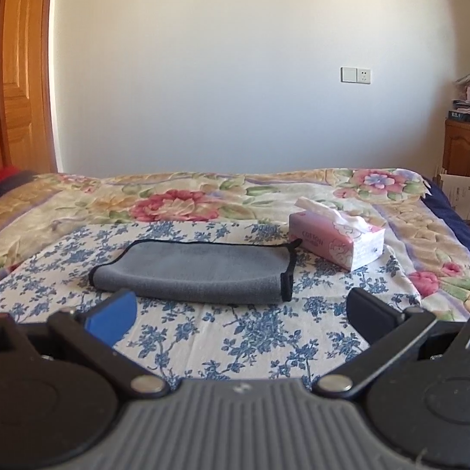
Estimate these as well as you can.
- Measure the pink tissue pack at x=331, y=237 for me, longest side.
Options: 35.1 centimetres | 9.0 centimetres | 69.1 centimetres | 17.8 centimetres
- 17.8 centimetres
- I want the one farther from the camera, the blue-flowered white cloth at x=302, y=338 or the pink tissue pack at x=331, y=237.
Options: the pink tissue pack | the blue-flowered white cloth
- the pink tissue pack
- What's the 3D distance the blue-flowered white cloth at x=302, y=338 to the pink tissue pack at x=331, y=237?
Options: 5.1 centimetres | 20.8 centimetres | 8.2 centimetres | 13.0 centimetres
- 20.8 centimetres
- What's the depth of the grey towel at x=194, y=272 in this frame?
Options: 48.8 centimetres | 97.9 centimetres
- 48.8 centimetres
